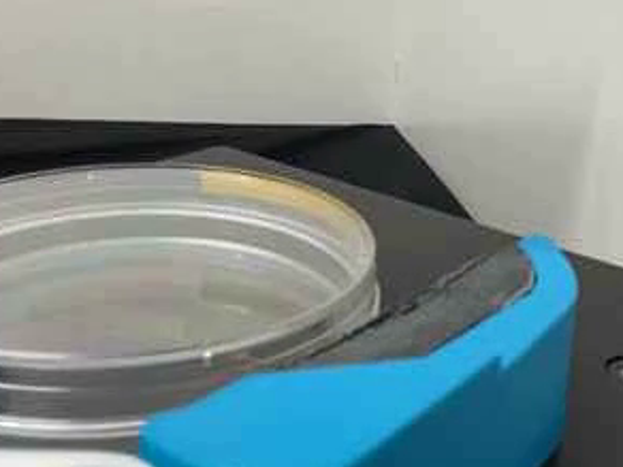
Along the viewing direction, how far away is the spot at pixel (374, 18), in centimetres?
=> approx. 75.0 cm
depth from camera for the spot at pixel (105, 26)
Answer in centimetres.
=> approx. 71.8 cm
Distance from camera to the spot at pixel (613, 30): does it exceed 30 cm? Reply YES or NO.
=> YES
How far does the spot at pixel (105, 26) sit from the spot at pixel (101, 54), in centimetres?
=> approx. 2.1 cm
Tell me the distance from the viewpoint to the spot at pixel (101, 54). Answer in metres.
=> approx. 0.726 m
